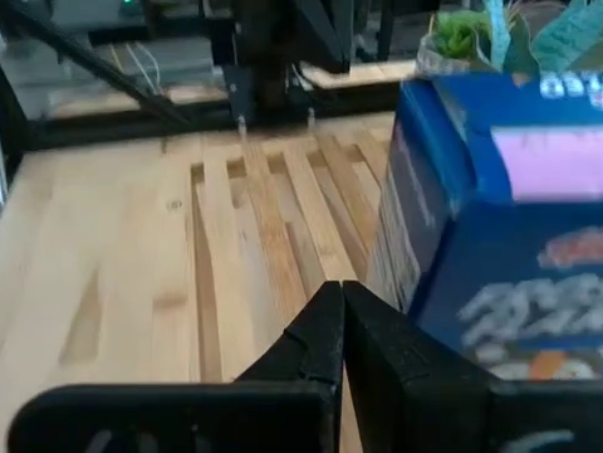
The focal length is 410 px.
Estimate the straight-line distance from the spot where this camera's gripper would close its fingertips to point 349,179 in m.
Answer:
0.164

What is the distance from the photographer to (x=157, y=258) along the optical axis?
438 millimetres

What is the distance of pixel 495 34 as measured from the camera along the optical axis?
420 millimetres

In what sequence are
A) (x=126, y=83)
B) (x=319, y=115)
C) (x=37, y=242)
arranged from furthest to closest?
(x=319, y=115) → (x=126, y=83) → (x=37, y=242)

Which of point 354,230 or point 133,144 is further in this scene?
point 133,144

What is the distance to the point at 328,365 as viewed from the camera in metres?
0.063

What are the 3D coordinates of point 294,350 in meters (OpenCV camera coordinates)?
(-0.001, 0.020, 0.067)

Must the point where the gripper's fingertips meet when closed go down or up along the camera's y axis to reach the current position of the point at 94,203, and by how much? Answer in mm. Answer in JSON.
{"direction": "up", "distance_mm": 47}

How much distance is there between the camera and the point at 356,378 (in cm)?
8.6

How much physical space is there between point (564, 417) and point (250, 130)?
2.047ft

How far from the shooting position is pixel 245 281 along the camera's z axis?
8.02 inches

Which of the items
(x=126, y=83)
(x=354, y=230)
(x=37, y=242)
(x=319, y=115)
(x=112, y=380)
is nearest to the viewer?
(x=354, y=230)

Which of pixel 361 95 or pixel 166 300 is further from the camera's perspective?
pixel 361 95

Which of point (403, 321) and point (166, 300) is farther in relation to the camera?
point (166, 300)

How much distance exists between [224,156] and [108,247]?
242 millimetres

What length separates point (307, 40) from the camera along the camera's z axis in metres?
0.198

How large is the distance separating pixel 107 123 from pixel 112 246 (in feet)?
0.838

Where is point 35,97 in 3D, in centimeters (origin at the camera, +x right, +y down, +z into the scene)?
(-39.8, -19.3, 61.0)

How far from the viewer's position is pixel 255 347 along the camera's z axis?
17.7 cm

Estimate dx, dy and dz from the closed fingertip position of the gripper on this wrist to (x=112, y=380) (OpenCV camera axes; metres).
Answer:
(-0.170, 0.110, 0.231)

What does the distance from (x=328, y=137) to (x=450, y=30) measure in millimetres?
324

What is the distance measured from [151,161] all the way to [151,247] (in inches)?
6.68

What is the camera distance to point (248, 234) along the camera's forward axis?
227 mm

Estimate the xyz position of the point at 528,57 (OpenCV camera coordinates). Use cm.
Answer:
(22.5, -16.8, 39.8)

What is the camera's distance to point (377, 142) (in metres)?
0.294

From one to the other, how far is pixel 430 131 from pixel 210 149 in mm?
542

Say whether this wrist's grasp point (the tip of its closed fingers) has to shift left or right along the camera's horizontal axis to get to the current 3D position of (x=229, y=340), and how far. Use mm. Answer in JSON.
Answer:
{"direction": "left", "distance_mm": 44}
